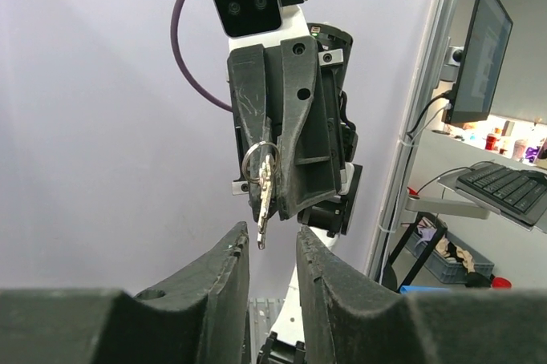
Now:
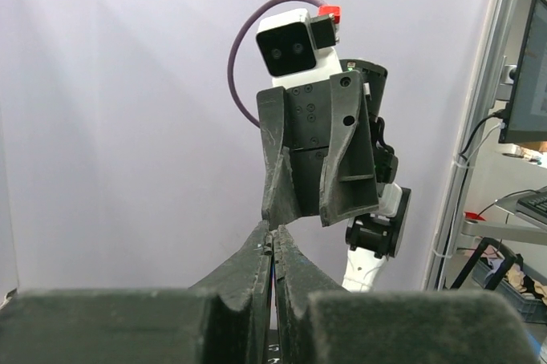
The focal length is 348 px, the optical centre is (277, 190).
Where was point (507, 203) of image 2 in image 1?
[448, 180]
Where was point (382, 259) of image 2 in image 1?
[334, 237]
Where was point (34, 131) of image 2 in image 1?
out of view
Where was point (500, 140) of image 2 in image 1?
[447, 121]
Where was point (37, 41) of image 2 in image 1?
out of view
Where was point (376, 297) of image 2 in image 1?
on the gripper
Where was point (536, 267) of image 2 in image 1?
[458, 234]
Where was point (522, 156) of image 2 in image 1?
[448, 133]
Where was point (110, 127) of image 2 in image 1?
[29, 99]
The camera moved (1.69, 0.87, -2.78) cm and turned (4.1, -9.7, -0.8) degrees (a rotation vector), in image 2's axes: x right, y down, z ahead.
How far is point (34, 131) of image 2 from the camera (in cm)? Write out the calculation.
Same point in image 1: out of view, so can't triangulate
Depth ~ 78.3 cm
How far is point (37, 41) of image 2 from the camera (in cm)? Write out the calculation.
Same point in image 1: out of view, so can't triangulate
Depth ~ 72.2 cm
